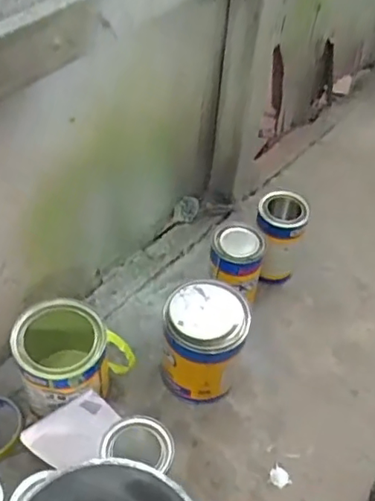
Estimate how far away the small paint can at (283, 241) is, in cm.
86.0
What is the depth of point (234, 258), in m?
0.779
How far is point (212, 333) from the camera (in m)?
0.690
